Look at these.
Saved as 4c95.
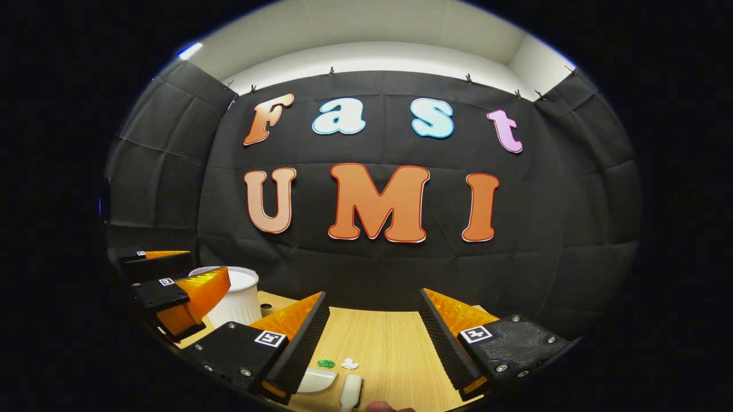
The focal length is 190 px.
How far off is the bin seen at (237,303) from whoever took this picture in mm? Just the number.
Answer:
335
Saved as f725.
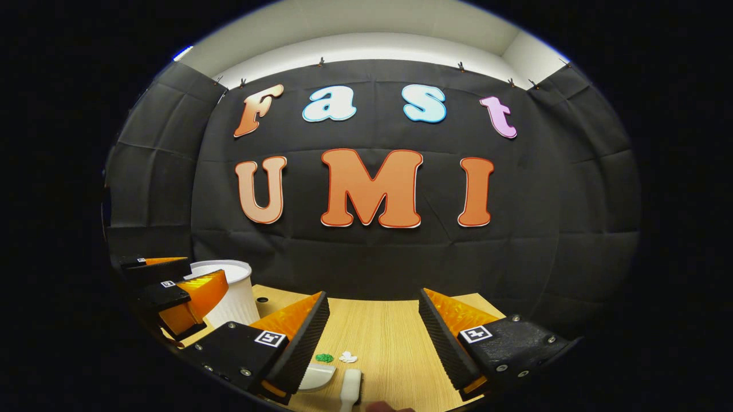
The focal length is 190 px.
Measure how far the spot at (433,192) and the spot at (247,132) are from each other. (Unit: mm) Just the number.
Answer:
944
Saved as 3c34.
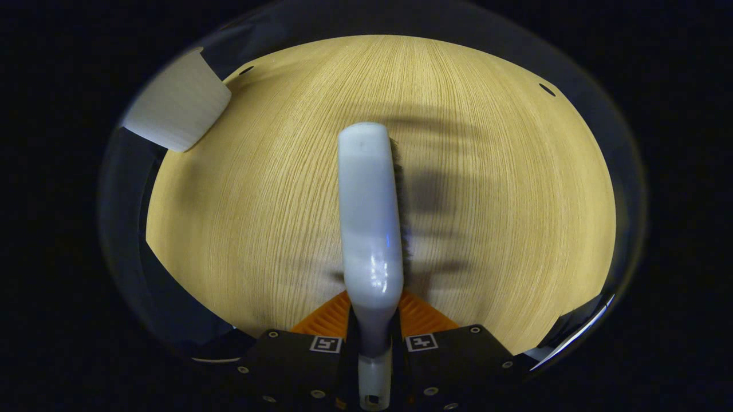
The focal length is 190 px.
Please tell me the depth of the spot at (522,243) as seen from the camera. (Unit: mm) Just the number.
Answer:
138
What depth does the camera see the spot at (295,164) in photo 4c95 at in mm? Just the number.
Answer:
737
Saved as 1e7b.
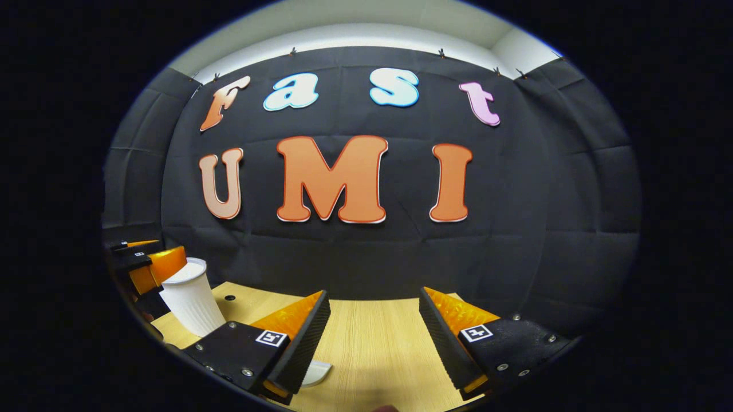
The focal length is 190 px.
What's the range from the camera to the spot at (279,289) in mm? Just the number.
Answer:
475
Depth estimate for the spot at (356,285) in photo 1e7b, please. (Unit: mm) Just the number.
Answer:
491
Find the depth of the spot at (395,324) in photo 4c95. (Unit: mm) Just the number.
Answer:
593
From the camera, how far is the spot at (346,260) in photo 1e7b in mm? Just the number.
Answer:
482
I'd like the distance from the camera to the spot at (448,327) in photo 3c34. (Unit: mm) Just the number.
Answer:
74
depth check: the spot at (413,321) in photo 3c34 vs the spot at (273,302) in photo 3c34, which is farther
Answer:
spot at (273,302) in photo 3c34
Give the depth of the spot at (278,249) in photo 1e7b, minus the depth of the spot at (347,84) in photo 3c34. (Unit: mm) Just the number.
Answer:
288
